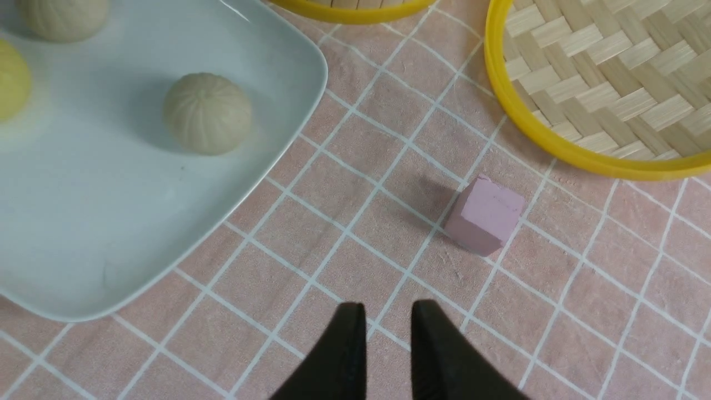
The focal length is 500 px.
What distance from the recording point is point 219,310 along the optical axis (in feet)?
0.977

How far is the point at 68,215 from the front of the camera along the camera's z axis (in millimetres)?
298

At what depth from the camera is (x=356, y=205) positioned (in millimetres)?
336

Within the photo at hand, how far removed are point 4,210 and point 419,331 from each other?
29.2cm

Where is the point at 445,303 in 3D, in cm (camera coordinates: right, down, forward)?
(5.1, 6.0, 32.3)

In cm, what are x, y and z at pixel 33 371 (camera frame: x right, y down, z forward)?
(-17.8, 8.7, 27.0)

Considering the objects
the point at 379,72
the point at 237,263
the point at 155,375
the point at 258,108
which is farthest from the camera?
the point at 379,72

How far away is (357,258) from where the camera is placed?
1.062ft

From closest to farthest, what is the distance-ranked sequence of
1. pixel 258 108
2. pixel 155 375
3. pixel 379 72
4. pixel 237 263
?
pixel 155 375 → pixel 237 263 → pixel 258 108 → pixel 379 72

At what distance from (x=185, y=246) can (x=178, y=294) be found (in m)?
0.029

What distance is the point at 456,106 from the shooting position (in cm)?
37.6

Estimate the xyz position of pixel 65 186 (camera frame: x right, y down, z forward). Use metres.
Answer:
(-0.180, -0.013, 0.303)

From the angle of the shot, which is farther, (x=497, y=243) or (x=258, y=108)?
(x=258, y=108)

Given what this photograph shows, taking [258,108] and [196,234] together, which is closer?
[196,234]

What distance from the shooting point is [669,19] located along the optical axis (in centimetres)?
39.3

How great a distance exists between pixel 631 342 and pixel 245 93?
30.7 centimetres

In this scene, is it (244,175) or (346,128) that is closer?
(244,175)

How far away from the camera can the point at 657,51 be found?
0.390 meters

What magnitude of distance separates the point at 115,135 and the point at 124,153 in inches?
0.53

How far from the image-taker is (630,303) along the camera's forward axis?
345mm

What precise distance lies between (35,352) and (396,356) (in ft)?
0.659

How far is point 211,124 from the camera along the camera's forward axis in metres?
0.296

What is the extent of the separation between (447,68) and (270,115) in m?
0.144
